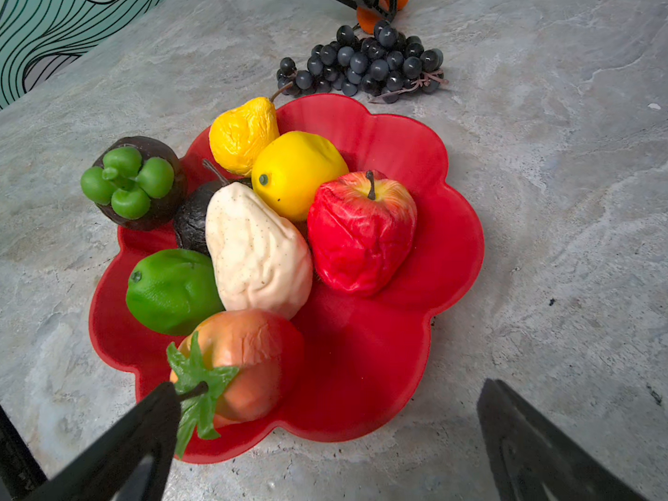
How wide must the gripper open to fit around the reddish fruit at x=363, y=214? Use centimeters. 6.5 centimeters
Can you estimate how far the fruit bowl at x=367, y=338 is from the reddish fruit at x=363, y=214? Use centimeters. 7.3 centimeters
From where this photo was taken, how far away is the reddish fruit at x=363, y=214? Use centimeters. 17.3 centimeters
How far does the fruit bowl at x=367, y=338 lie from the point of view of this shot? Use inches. 7.6 inches
